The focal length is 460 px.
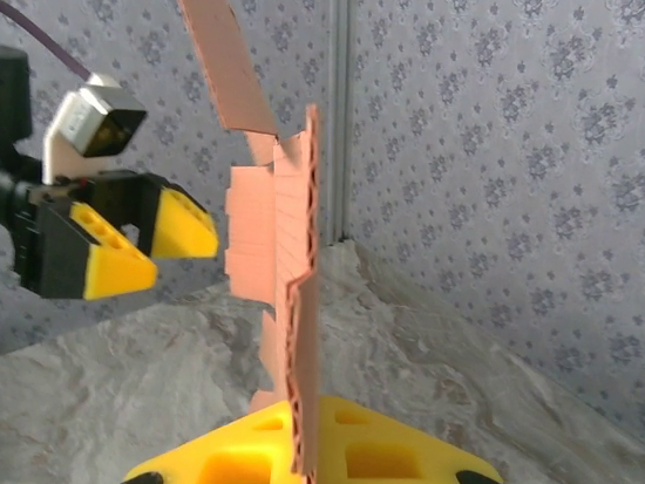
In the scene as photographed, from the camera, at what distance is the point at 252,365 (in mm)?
695

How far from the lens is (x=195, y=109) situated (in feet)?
2.56

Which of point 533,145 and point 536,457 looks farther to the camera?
point 533,145

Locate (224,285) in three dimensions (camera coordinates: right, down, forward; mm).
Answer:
(-189, 84, 876)

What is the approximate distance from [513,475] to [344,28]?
0.77 m

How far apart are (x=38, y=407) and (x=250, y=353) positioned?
12.09 inches

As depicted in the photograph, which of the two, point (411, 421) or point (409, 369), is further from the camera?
point (409, 369)

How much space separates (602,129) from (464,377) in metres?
0.38

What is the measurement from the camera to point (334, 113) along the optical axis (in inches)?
36.78

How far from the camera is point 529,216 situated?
0.66 metres

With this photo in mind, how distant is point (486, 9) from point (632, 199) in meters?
0.31

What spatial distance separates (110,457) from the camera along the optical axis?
1.819 ft

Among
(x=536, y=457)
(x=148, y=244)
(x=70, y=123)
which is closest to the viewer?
(x=70, y=123)

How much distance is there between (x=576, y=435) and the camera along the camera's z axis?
0.59m

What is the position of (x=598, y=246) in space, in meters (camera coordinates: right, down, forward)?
(0.347, 0.006, 0.586)

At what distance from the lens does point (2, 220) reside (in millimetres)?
312

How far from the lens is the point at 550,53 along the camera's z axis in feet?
1.88

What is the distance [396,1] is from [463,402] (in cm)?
63.5

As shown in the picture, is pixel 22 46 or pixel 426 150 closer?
pixel 22 46

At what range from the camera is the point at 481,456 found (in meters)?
0.57

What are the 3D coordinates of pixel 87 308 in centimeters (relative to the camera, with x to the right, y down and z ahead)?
(-43.4, 12.3, 82.1)

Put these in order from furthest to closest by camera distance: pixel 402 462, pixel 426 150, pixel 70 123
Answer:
1. pixel 426 150
2. pixel 70 123
3. pixel 402 462

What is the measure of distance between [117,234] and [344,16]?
28.59 inches
